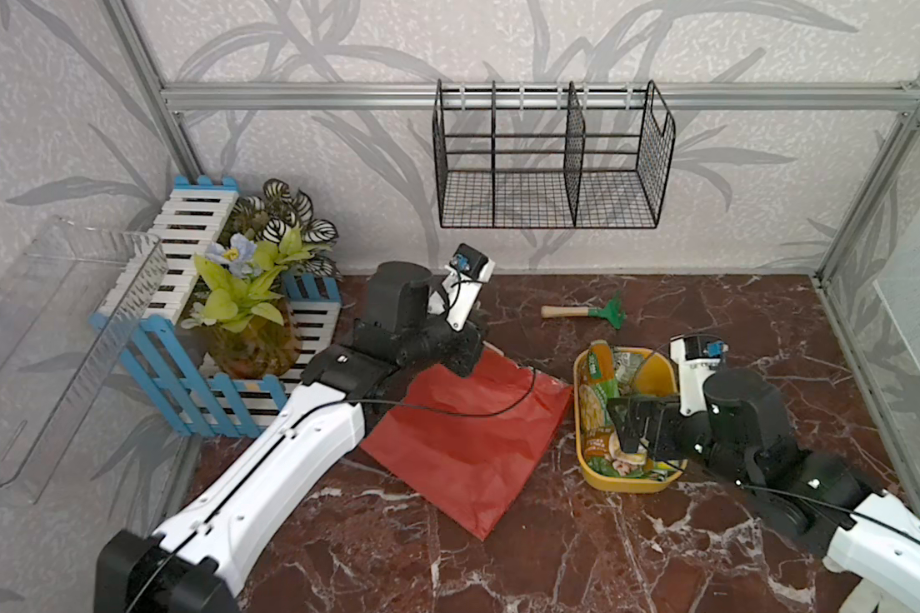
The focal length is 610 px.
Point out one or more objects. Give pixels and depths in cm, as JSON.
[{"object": "black wire basket", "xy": [507, 155], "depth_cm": 106.2}]
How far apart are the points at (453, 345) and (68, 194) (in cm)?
55.5
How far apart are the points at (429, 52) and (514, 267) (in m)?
0.460
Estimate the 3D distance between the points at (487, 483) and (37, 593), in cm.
57.2
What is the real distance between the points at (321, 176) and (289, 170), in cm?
5.4
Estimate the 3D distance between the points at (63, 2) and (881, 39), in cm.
113.3
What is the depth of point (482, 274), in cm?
70.6
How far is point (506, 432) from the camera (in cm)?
89.2
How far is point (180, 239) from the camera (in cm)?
88.1
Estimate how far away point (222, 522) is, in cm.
44.7
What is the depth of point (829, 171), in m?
1.106
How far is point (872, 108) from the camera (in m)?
1.009
